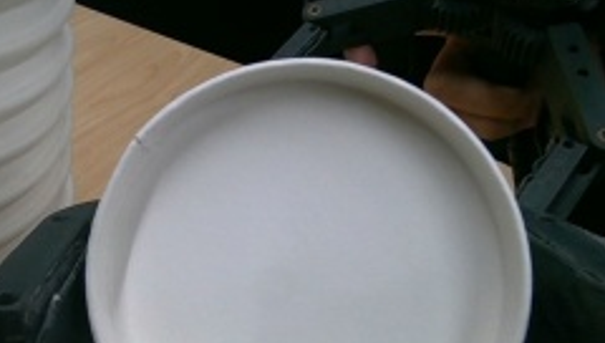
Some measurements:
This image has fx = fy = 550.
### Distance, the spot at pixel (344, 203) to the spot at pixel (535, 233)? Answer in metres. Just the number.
0.030

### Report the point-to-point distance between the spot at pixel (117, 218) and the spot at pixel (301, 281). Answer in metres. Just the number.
0.029

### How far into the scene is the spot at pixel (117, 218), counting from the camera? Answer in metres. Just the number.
0.077

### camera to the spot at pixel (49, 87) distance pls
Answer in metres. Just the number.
0.122

